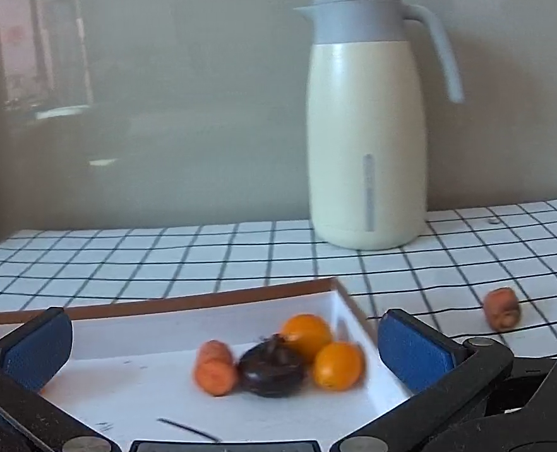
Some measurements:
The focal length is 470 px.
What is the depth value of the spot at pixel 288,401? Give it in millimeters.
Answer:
289
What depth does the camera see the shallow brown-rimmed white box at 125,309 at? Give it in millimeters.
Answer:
329
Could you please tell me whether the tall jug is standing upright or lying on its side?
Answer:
Standing upright
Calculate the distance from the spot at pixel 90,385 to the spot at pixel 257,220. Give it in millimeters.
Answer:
365
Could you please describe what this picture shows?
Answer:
Between the gripper's blue-padded fingers, a white box with a brown rim holds two round orange fruits, a dark purplish item and an orange carrot-like piece, while a cream jug with a grey top and another small orange-brown item sit on a white surface with a black grid.
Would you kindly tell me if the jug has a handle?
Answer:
Yes, it does
